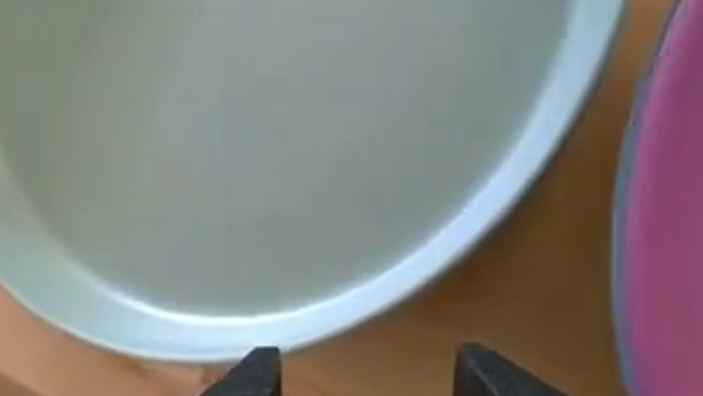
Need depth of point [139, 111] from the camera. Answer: Around 196 mm.
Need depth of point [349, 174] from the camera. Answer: Around 175 mm.
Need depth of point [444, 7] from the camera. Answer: Around 173 mm.
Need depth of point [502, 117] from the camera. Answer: Around 164 mm.
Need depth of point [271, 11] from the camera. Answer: Around 188 mm.
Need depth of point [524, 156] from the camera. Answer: Around 154 mm.
